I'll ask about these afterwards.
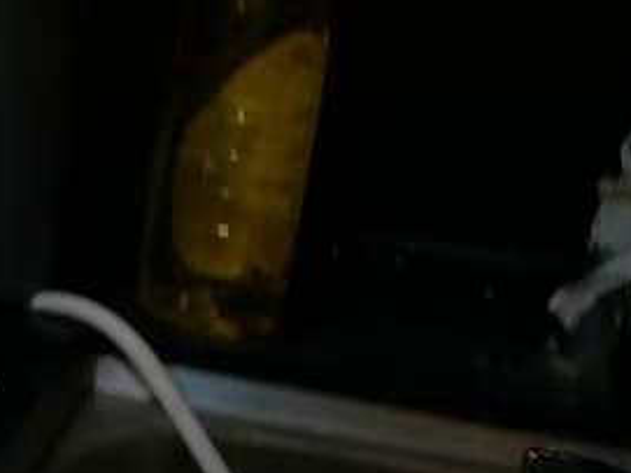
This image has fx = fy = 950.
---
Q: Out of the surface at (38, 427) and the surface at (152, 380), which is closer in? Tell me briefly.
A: Closer: the surface at (38, 427)
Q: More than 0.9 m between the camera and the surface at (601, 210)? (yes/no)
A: no
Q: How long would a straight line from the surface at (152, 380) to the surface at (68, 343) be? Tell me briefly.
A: 0.047 m or so.
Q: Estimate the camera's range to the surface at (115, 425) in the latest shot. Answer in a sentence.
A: I'd estimate 0.458 m.
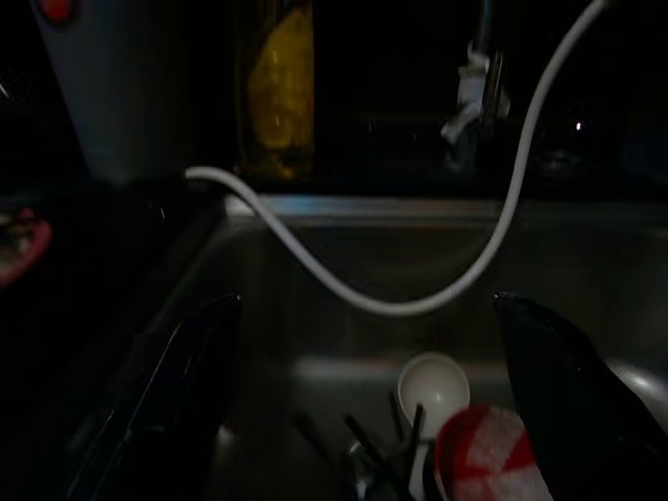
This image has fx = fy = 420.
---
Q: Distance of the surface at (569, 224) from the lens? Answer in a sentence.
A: It's roughly 0.434 m from the lens.
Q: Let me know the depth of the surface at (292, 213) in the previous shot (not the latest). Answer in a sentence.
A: It's roughly 0.519 m from the lens.
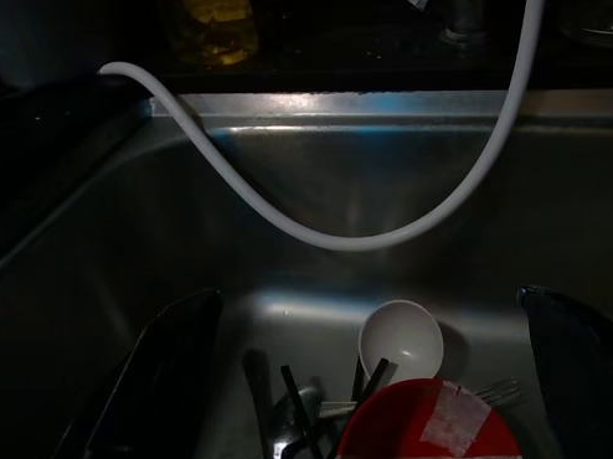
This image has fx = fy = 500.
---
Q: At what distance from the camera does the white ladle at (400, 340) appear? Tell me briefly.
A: Looks like 0.415 m.
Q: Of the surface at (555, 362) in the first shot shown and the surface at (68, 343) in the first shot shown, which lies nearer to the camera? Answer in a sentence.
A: The nearer one is the surface at (68, 343) in the first shot shown.
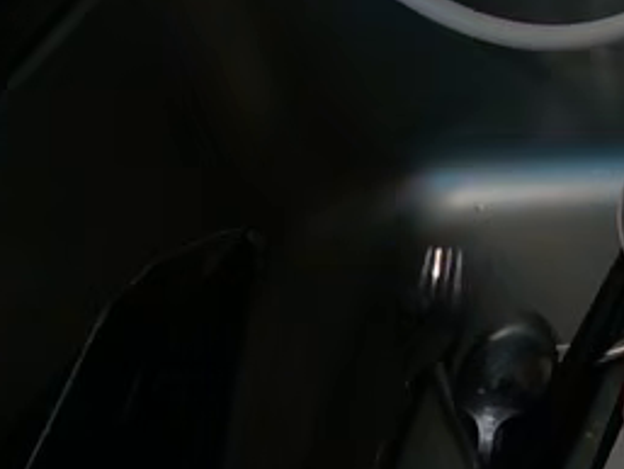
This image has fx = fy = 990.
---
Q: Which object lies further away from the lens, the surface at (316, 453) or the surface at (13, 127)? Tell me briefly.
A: Probably the surface at (316, 453).
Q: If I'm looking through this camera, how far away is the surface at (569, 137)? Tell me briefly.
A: Roughly 0.470 m.
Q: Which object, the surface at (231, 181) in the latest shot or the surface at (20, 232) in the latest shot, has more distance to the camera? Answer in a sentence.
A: The surface at (231, 181) in the latest shot is the more distant one.
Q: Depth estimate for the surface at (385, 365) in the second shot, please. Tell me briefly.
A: Looks like 0.492 m.
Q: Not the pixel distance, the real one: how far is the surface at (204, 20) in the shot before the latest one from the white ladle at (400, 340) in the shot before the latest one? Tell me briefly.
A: approx 0.310 m
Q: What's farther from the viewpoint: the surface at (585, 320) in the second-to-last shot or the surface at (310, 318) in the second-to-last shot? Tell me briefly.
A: Probably the surface at (310, 318) in the second-to-last shot.
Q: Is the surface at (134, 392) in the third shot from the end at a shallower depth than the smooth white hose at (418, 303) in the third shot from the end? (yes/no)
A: yes
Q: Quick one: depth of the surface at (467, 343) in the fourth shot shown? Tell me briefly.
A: Somewhere near 0.466 m.
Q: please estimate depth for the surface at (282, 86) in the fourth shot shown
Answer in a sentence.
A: I'd estimate 0.453 m.
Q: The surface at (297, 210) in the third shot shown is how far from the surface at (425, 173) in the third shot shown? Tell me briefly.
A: roughly 0.112 m
